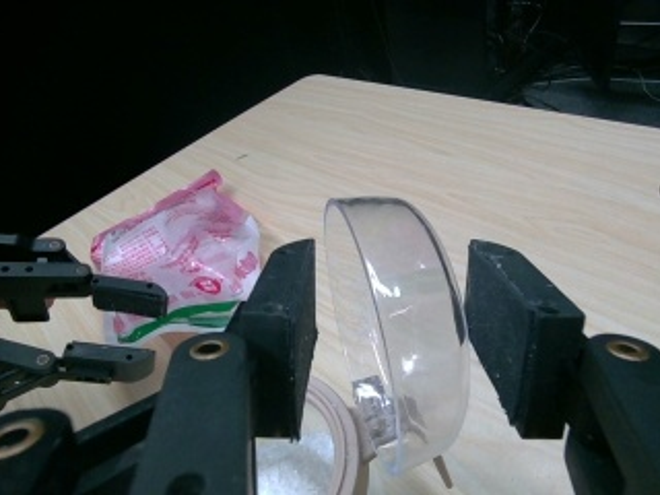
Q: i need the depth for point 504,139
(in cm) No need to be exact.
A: The camera is 44 centimeters from point 504,139.
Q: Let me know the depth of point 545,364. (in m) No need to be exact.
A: 0.07 meters or so.
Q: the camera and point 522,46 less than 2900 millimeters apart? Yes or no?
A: yes
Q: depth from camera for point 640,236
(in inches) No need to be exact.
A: I'd say 12 inches.
